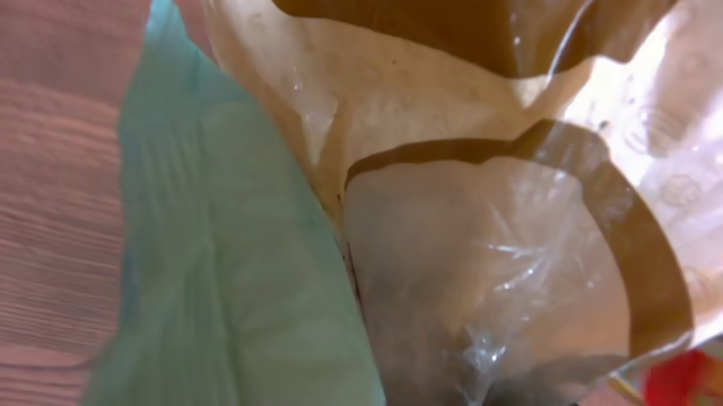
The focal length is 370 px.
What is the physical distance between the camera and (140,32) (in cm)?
20.9

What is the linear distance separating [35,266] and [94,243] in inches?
1.51

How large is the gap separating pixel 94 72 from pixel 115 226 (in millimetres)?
91

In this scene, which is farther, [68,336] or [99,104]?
[68,336]

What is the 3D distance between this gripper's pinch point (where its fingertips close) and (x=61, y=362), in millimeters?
252

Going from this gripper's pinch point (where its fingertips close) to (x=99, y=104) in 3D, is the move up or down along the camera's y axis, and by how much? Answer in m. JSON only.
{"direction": "up", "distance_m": 0.092}

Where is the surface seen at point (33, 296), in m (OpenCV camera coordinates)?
(-0.206, 0.058, 0.228)

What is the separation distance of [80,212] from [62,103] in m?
0.065

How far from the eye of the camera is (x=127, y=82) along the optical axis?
213 mm

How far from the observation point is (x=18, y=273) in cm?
22.4

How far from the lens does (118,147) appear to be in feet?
0.715

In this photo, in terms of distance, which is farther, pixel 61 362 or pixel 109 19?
pixel 61 362

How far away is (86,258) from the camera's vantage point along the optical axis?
0.746ft

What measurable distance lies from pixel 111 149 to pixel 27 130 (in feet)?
0.150

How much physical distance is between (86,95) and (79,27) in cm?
3.7

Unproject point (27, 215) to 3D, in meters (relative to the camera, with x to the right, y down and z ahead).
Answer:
(-0.202, 0.007, 0.219)

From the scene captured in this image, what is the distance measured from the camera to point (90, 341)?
237 millimetres

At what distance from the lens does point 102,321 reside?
23.6cm

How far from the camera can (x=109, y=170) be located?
22.0 cm

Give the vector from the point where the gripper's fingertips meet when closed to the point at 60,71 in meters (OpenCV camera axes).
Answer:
(-0.172, -0.109, 0.112)

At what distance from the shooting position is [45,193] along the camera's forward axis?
218 millimetres

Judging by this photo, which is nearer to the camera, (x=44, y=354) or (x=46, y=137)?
(x=46, y=137)

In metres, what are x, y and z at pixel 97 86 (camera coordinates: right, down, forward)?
(-0.154, -0.068, 0.211)

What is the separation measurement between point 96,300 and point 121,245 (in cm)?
4.1
